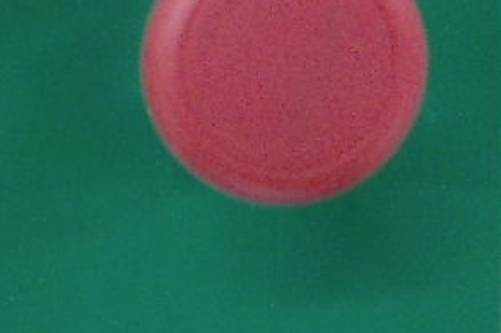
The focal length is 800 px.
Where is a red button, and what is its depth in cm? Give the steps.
Position in the image: (286, 60)
Opposite edges: (142, 61), (426, 61)
Span in pixels = 426 - 142 = 284 px
Real span ≈ 5.9 cm
Distance = focal length · real span / span in pixels = 800 · 5.9 / 284 = 16.6 cm
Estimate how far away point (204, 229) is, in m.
0.182
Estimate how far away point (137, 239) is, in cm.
18.2
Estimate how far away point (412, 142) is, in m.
0.181
